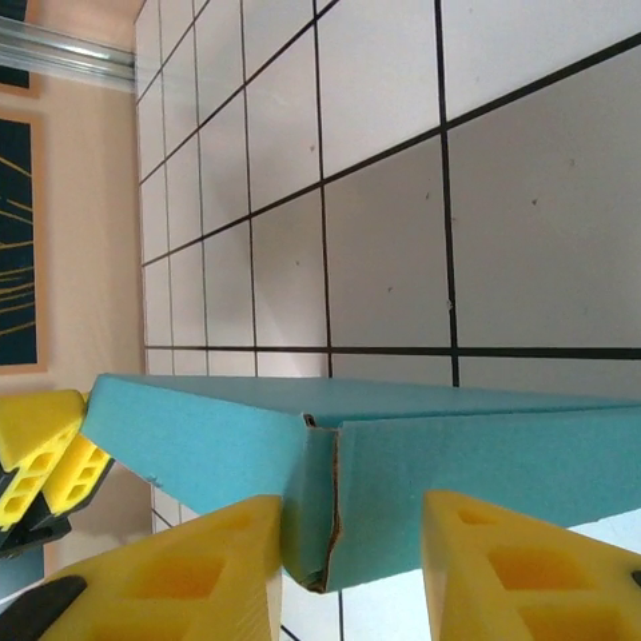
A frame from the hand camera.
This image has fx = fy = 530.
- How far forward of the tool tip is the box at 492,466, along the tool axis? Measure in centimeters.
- 2.0cm ahead.
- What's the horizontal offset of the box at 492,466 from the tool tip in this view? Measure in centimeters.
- Maybe 3.0cm to the right.
